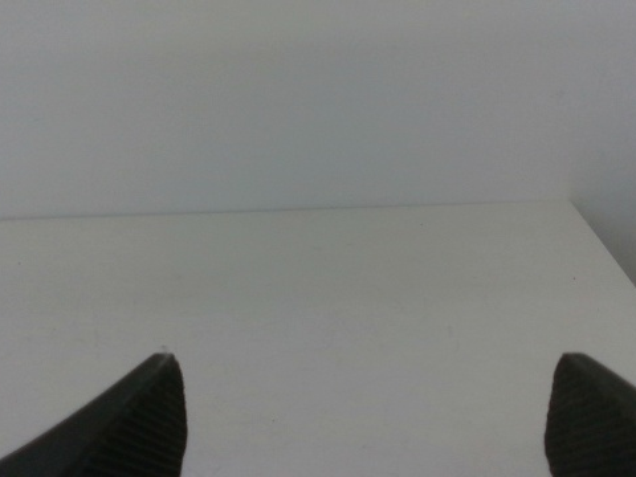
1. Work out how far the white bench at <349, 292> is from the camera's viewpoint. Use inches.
19.3 inches or so.
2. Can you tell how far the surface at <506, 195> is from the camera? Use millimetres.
I'd say 633 millimetres.
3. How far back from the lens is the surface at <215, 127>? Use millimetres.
About 615 millimetres.
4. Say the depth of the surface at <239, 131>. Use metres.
0.615 metres.
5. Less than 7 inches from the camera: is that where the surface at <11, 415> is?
no
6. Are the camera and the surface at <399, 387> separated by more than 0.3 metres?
yes
